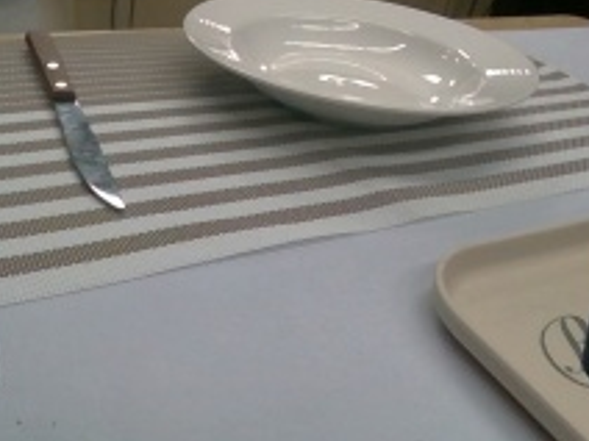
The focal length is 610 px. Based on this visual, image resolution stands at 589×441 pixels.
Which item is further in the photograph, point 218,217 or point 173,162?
point 173,162

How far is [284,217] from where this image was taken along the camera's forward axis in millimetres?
262

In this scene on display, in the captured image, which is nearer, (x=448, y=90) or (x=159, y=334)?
(x=159, y=334)

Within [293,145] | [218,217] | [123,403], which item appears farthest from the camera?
[293,145]

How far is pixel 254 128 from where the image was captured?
332mm

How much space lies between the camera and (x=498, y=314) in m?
0.23

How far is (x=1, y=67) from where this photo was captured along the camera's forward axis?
35.4cm

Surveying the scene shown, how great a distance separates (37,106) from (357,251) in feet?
0.63

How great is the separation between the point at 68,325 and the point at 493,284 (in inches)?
6.27

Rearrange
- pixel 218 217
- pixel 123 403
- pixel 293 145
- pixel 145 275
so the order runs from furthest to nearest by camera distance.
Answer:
1. pixel 293 145
2. pixel 218 217
3. pixel 145 275
4. pixel 123 403

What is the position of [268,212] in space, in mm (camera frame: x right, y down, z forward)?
(-12, -3, 264)

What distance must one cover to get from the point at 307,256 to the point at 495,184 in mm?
130

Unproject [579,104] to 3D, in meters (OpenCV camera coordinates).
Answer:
(0.197, -0.081, 0.449)

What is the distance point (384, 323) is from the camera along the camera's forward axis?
21.6 cm

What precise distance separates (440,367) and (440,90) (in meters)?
0.24

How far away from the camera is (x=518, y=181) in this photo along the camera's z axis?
1.079 feet

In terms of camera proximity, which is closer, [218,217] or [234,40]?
[218,217]

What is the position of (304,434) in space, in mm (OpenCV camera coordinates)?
(2, 61, 171)

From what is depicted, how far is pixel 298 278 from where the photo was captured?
22.9 centimetres

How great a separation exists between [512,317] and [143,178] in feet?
0.54

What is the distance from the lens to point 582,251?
272 millimetres

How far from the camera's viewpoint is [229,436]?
0.17 metres

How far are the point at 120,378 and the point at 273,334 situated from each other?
0.174ft
